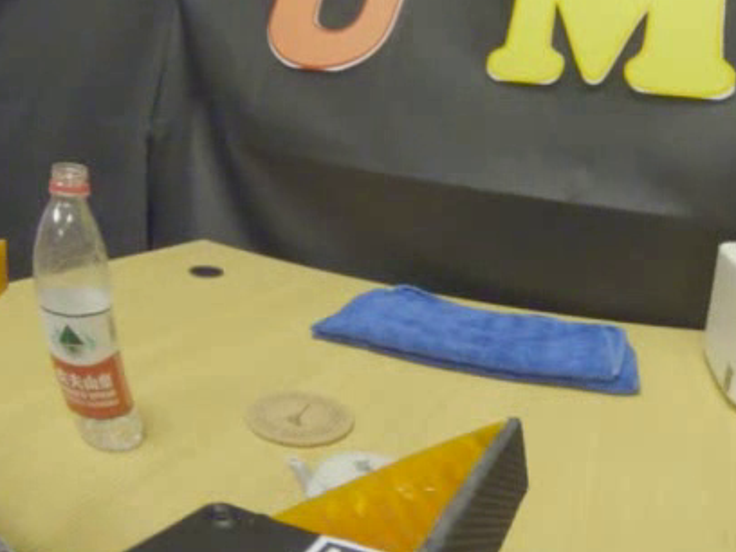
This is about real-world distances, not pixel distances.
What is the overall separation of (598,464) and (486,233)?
0.455 meters

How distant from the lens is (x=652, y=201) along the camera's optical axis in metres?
0.665

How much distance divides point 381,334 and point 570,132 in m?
0.377

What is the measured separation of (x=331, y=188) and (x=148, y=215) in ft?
1.312

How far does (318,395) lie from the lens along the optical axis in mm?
543

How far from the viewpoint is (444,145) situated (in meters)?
0.814

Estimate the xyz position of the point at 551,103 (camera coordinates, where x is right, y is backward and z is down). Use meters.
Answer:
(0.231, -0.724, -0.258)

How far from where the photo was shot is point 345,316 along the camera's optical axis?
0.677 metres

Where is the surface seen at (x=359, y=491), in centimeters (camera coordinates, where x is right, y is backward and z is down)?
(-0.6, -12.1, 5.1)

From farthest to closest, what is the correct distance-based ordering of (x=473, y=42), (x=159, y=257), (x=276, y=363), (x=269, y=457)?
1. (x=159, y=257)
2. (x=473, y=42)
3. (x=276, y=363)
4. (x=269, y=457)

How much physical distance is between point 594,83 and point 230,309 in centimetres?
57.6

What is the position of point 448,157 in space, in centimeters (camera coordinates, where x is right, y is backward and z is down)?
(10.9, -81.3, -18.5)

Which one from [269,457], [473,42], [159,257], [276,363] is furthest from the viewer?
[159,257]

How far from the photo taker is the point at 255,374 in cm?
58.3

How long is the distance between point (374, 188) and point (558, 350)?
41.3 cm

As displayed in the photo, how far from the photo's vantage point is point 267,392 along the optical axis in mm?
549

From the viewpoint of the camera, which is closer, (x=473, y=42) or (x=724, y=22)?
(x=724, y=22)

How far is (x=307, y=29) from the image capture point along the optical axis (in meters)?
0.913

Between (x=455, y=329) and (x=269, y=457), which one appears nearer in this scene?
(x=269, y=457)

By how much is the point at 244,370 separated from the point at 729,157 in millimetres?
614

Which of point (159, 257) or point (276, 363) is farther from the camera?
point (159, 257)

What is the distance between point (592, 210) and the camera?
71.3 cm

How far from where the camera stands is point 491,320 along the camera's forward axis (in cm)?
66.8
